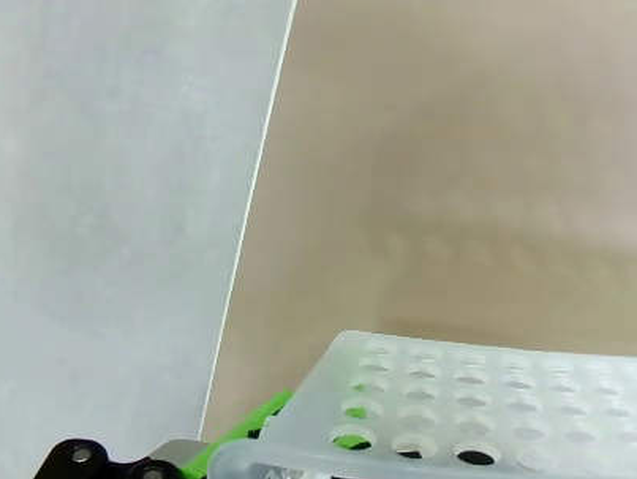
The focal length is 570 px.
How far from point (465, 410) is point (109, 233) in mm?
1242

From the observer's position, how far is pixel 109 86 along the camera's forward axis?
1.149 m

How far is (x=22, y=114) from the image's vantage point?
4.030 ft

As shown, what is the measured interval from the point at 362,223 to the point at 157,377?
1278mm

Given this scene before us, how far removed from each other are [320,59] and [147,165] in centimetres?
108.8

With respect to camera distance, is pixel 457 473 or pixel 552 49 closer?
pixel 457 473

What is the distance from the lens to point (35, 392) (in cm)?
146.7

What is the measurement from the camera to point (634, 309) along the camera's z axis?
0.149 metres

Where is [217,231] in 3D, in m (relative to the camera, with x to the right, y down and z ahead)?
(-0.210, -0.016, 1.179)

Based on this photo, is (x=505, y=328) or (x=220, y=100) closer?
(x=505, y=328)

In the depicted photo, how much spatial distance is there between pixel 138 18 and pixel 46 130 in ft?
1.181

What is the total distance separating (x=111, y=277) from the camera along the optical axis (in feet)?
4.204

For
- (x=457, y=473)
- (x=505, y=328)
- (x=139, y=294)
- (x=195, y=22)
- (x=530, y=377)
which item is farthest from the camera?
(x=139, y=294)

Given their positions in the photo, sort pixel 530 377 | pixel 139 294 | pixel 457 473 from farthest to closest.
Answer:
pixel 139 294 → pixel 530 377 → pixel 457 473

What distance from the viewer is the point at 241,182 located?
113.5 cm

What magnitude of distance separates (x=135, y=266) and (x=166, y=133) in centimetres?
32.0

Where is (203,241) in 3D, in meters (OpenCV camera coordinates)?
(-0.243, 0.004, 1.191)

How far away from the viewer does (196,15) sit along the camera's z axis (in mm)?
1058

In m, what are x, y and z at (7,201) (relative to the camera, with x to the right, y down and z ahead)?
(-0.793, -0.093, 1.309)

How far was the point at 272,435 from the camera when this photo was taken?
0.351ft

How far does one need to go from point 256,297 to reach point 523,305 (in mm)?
82

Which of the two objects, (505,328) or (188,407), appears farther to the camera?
(188,407)

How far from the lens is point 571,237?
0.491 ft
